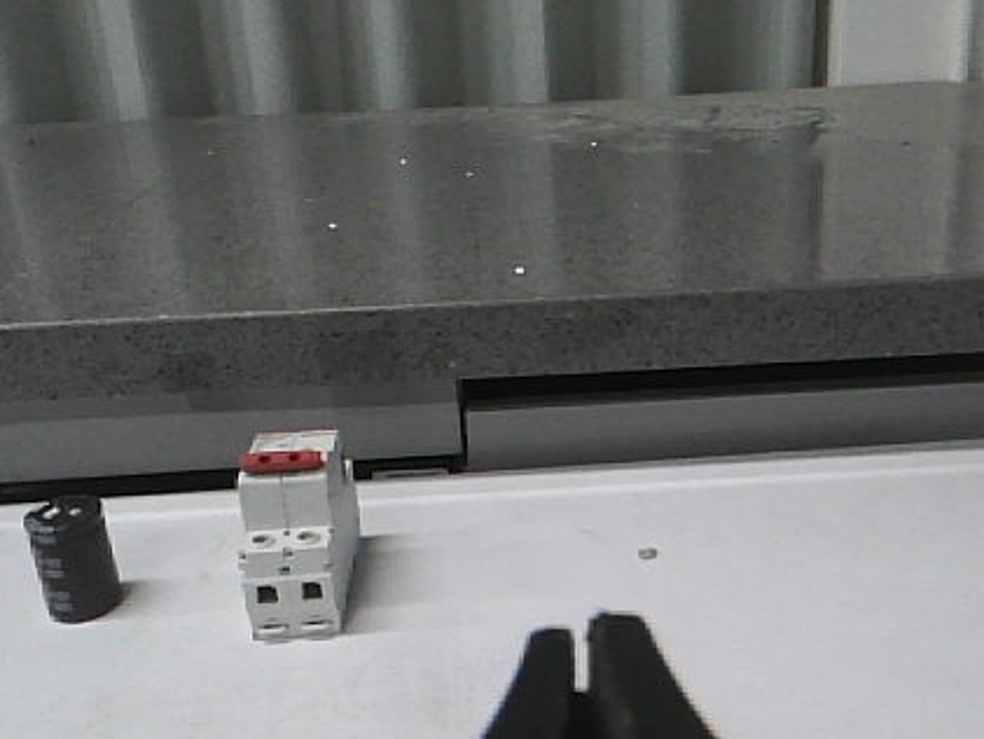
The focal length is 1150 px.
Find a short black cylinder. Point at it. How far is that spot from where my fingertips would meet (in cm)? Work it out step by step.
Where the fingertips would meet: pixel (604, 712), depth ≈ 11.7 cm
Short black cylinder: pixel (71, 550), depth ≈ 47.2 cm
Ahead = object depth - fingertip depth = 47.2 - 11.7 = 35.5 cm
Right of the fingertips ≈ -20.8 cm
Down from the fingertips ≈ 3.1 cm
Straight-line distance = sqrt(ahead^2 + right^2 + down^2) = sqrt(35.5^2 + (-20.8)^2 + 3.1^2) = 41.3 cm
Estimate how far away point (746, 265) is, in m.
0.581
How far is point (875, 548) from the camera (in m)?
0.513
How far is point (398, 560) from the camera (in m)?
0.519
